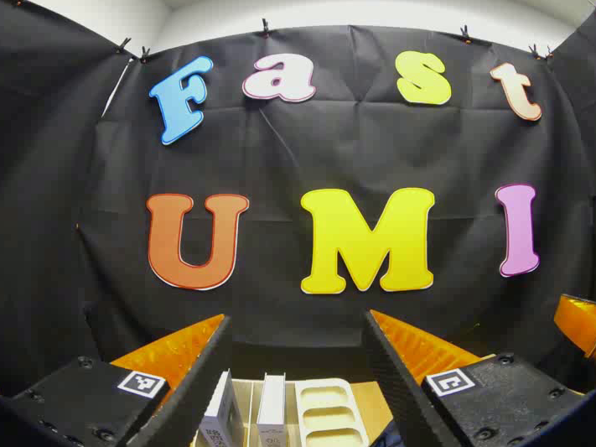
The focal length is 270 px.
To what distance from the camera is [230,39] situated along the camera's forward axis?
0.754m

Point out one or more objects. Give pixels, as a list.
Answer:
- white bookshelf rack (328,423)

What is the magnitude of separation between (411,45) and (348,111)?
1.315 feet

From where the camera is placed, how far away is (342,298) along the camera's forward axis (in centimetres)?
61.6

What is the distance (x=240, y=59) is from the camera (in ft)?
2.442

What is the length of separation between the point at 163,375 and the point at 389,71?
0.886 metres

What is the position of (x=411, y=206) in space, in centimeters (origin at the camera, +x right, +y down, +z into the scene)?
(27.5, -4.3, 60.3)

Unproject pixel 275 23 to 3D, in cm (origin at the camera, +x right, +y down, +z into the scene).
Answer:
(-10.0, -96.5, 82.8)

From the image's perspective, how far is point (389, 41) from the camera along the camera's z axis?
0.656 meters

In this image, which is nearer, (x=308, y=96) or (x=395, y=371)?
(x=395, y=371)

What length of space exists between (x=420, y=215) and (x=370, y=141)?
0.252 meters

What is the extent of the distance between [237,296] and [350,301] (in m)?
0.282

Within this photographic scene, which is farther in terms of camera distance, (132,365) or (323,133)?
(323,133)

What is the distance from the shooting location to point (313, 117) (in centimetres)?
67.7

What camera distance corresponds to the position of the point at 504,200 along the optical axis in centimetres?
53.6

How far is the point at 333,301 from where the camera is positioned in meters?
0.618

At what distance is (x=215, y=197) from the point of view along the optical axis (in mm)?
682
